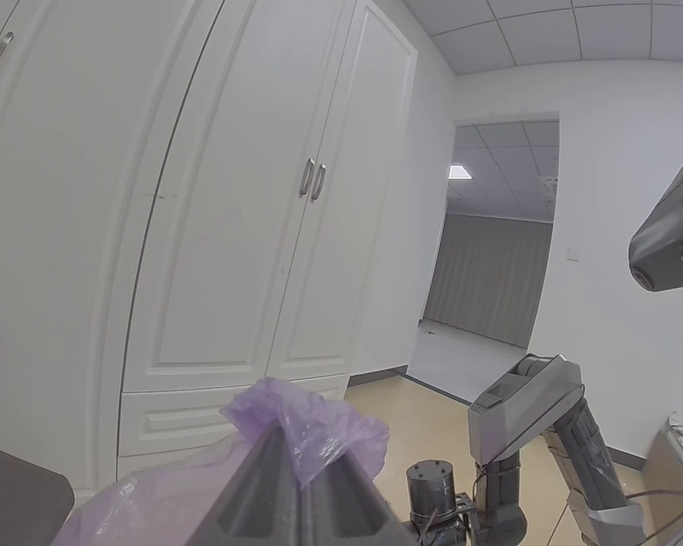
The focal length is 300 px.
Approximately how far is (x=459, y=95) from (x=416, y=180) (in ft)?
3.82

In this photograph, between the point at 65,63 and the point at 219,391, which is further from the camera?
the point at 219,391

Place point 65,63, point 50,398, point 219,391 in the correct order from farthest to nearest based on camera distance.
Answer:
point 219,391
point 50,398
point 65,63

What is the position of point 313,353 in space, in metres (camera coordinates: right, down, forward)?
(-0.088, 0.263, 0.969)

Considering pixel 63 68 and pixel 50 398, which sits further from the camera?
pixel 50 398

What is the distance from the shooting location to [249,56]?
0.60 metres

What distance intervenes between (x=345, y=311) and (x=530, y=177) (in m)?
4.61

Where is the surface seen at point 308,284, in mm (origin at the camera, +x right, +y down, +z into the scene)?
(-98, 33, 892)

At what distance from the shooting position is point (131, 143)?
1.528 ft

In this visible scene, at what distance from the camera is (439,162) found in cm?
255.0

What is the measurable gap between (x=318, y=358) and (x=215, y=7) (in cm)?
103.9

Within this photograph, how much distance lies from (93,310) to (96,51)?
0.51 m

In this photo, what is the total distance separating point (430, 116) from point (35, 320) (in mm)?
2746

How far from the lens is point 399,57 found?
1.02 metres

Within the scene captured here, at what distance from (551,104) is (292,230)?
100.93 inches

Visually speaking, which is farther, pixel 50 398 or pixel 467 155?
pixel 467 155

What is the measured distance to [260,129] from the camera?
0.67 m

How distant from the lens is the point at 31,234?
362 millimetres

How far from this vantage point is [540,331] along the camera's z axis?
2032 millimetres

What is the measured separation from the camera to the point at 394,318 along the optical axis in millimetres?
2447

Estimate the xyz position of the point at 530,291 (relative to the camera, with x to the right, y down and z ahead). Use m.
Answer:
(3.201, 0.314, 4.764)

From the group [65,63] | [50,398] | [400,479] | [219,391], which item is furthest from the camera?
[400,479]

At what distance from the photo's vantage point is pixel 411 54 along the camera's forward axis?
1071 millimetres
